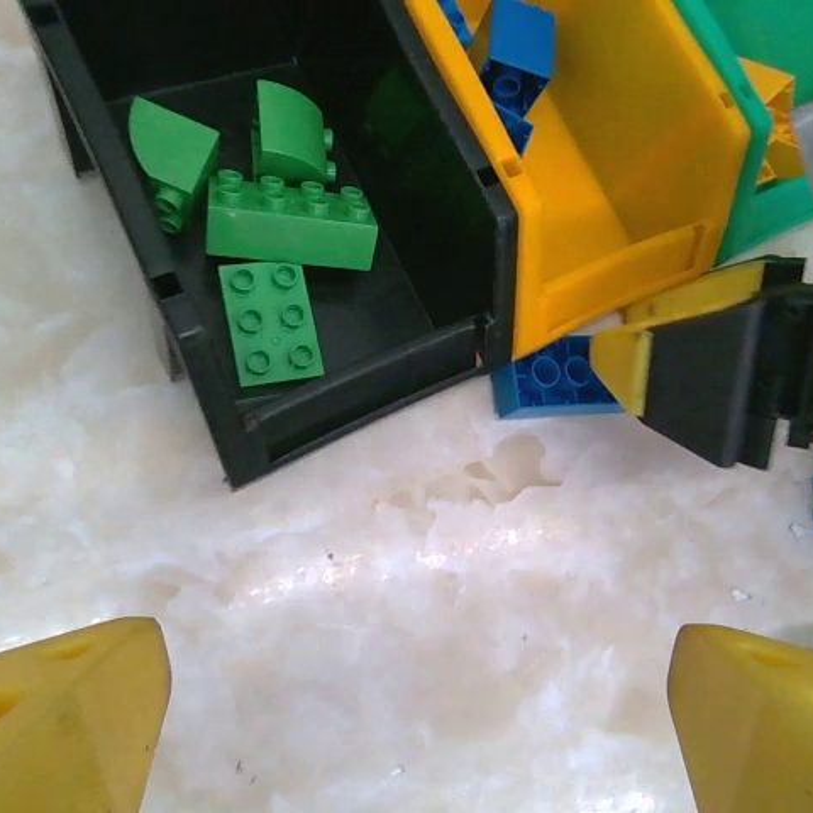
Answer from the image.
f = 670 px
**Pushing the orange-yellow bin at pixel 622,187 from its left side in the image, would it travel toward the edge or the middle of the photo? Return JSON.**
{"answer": "the edge"}

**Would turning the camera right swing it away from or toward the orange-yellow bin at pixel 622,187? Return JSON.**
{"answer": "toward"}

